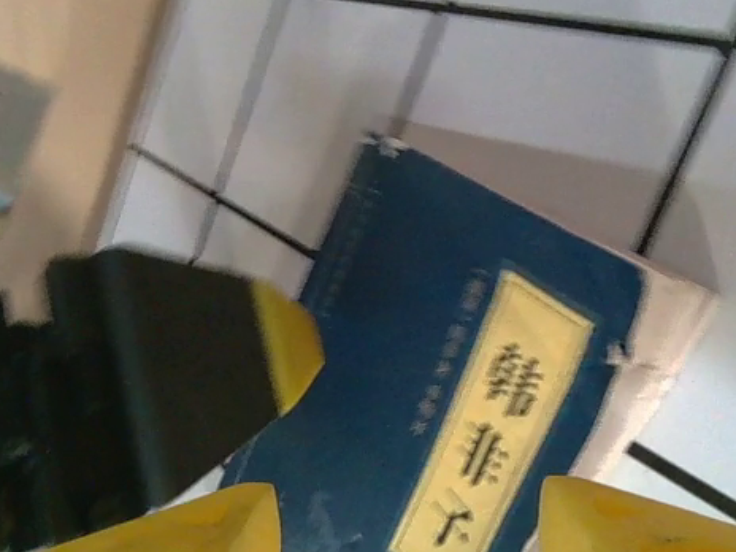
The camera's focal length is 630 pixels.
how far till the fingertips are even with the dark navy book at (473, 319)
Tell me briefly.
Something like 7.8cm.
Is the dark navy book at (473, 319) rightward of where the gripper currently is?
Yes
